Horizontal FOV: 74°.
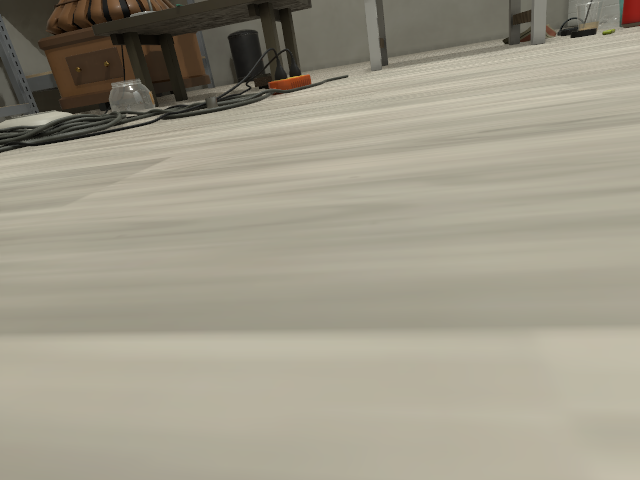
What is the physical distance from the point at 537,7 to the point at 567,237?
149.1cm

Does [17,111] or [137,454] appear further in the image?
[17,111]

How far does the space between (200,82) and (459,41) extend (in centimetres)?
218.5

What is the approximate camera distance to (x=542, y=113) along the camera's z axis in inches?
12.08

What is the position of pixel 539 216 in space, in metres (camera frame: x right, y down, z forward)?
(0.074, -0.008, 0.144)

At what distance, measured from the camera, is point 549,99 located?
1.172 feet

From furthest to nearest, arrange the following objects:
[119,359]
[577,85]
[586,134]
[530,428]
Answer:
[577,85] > [586,134] > [119,359] > [530,428]

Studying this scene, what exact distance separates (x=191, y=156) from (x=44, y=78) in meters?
2.531

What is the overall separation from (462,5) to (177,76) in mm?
2485

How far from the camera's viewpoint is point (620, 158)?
0.611ft

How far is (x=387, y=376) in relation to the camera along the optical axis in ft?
0.278

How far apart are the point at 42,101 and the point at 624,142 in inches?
124.21

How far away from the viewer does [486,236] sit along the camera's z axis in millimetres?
136

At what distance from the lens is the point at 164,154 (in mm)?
421

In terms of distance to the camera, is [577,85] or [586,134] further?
[577,85]

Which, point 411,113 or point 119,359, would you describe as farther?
point 411,113

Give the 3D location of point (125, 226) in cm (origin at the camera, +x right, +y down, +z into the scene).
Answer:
(-9.6, -0.7, 21.1)

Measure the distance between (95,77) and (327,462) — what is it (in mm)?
2172

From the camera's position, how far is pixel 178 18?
1392 mm

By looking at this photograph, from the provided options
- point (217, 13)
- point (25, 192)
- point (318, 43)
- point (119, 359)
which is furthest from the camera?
point (318, 43)

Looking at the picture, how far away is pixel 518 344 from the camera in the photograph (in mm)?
87

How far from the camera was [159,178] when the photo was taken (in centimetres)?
31.1

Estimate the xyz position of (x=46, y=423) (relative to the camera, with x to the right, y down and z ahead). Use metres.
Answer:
(-0.056, 0.038, 0.088)
